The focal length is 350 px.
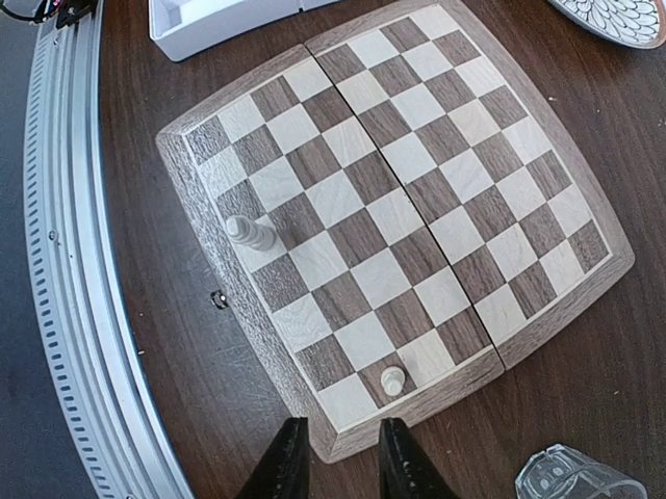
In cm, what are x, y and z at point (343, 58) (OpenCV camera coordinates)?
(0.4, -14.4, 24.5)

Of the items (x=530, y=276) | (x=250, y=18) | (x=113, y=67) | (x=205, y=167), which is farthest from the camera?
(x=113, y=67)

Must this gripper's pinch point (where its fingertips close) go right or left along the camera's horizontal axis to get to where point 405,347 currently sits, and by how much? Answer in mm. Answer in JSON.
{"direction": "right", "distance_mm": 42}

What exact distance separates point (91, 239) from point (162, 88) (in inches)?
6.20

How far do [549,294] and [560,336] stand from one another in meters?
0.05

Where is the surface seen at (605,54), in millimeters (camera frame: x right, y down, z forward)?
(275, -198, 254)

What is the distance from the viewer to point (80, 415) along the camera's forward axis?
0.844ft

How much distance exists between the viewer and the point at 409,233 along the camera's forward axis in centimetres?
22.8

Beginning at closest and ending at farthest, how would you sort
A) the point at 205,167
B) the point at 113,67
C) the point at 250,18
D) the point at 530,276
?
the point at 530,276, the point at 205,167, the point at 250,18, the point at 113,67

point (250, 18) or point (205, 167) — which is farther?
point (250, 18)

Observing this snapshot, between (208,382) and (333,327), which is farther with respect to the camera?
(208,382)

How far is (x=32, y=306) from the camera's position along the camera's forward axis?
27.3 cm

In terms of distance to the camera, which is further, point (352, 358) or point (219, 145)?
point (219, 145)

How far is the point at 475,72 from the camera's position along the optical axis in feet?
0.78

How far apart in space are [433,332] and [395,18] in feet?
0.80

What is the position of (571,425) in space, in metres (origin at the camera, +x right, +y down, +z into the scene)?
(0.196, 0.151, 0.226)

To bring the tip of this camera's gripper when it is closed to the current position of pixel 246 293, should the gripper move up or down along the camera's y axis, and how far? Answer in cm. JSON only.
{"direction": "up", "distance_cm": 2.2}

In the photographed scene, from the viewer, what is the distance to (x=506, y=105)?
0.23 m

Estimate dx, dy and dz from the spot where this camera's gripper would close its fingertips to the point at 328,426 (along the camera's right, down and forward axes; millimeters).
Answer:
(-8, 68, 128)

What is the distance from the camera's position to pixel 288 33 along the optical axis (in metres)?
0.28

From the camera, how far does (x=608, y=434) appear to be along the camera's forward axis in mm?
220

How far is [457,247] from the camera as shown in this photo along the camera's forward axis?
8.82 inches

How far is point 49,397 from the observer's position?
0.26 m

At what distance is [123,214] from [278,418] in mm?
218

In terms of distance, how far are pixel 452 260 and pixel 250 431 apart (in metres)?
0.20

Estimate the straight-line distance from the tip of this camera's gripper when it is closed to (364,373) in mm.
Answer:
133

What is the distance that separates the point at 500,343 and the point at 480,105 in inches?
6.72
